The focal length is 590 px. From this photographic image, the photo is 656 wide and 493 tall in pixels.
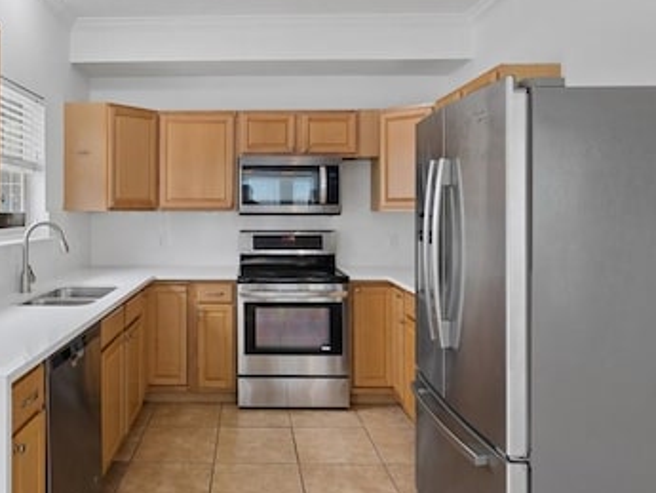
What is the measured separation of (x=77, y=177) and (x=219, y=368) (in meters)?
1.67

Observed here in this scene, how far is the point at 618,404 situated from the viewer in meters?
1.87

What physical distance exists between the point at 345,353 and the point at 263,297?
674 millimetres

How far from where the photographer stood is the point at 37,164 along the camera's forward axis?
346 cm

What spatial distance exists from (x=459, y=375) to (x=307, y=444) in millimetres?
1667

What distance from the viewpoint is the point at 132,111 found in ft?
13.2

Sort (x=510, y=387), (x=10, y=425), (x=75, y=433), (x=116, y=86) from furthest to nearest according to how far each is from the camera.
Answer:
(x=116, y=86) > (x=75, y=433) > (x=510, y=387) > (x=10, y=425)

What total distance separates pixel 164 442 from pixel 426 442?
164cm

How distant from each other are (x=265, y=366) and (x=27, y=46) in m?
2.55

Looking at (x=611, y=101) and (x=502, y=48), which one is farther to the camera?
(x=502, y=48)

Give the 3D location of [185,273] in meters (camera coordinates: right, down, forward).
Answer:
(-1.07, 0.20, 4.32)

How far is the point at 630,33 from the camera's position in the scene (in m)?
2.55

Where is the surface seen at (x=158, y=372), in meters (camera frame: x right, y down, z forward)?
(-1.20, 0.88, 4.10)

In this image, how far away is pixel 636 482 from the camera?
189cm

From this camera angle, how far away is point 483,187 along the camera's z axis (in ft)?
6.42

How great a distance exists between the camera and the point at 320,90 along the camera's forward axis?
15.6ft

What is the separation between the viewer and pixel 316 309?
4.15 m

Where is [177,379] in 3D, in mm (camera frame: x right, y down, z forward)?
(-1072, 938, 4128)

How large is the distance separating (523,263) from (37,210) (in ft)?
9.58

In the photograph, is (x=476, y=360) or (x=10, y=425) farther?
(x=476, y=360)

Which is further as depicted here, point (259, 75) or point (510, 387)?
point (259, 75)

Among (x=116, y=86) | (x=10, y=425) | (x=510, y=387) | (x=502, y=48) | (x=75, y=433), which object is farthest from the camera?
(x=116, y=86)

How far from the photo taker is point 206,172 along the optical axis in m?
4.37
